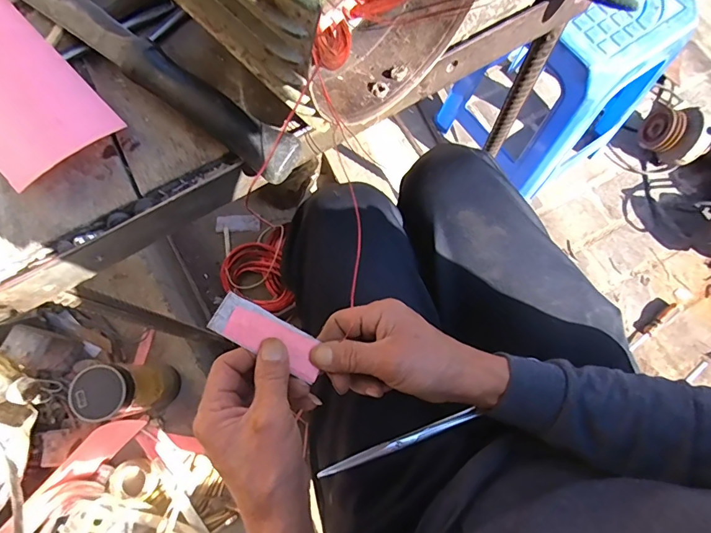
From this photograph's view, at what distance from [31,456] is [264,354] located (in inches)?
18.94

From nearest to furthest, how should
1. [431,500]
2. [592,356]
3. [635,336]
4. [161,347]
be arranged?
[431,500], [592,356], [161,347], [635,336]

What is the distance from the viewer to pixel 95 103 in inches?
12.01

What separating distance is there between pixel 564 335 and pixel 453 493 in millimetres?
193

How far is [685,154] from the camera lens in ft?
3.64

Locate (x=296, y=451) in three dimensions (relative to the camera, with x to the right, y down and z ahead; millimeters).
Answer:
(-42, 131, 303)

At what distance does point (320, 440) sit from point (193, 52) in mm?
382

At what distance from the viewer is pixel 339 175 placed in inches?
36.21

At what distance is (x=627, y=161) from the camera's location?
1.20 metres

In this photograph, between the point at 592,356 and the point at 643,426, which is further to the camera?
the point at 592,356

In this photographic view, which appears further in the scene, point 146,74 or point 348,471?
point 348,471

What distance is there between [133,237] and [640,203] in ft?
4.19

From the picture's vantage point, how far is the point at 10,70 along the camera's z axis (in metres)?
0.30

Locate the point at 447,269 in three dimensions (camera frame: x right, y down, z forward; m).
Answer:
(0.103, 0.004, 0.479)

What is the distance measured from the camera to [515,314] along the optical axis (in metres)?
0.46

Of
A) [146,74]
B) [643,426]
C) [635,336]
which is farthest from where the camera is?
[635,336]

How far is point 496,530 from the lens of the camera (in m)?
0.32

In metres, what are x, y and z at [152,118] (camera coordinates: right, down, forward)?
(-0.151, -0.110, 0.319)

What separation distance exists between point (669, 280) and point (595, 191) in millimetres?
294

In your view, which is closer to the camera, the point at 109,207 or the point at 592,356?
the point at 109,207

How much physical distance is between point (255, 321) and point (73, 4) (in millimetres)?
263

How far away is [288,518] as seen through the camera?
0.951 feet

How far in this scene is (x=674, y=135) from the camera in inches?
42.95
